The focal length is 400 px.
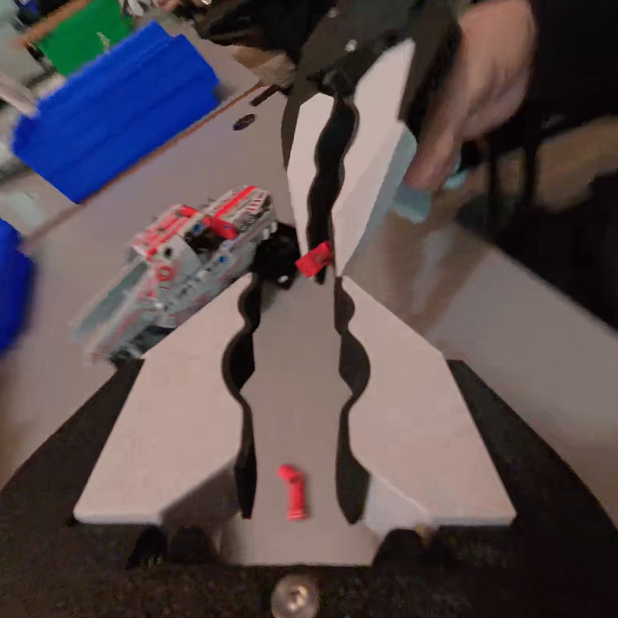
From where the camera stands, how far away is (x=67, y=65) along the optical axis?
1.339 metres

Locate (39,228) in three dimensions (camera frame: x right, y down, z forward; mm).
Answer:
(-418, -122, 621)

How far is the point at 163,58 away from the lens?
0.550 m

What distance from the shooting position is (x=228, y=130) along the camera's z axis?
1.808ft

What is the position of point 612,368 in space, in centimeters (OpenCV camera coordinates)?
(14.5, 2.9, 19.7)

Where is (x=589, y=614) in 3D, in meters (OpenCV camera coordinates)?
(0.036, 0.040, 0.052)

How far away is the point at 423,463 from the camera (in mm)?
71

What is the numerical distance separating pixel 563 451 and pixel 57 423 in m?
0.365

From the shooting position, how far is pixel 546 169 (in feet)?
4.307

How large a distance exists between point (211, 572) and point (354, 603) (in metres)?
0.019

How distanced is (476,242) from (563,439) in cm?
13.6

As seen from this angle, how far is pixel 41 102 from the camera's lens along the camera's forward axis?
2.239 ft

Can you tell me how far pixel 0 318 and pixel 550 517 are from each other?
0.518 m

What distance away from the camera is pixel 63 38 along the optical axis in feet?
4.279

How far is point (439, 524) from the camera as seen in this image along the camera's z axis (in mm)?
62

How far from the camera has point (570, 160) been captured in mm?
1297

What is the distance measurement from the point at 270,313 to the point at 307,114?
0.490 ft

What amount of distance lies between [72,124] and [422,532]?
653 millimetres
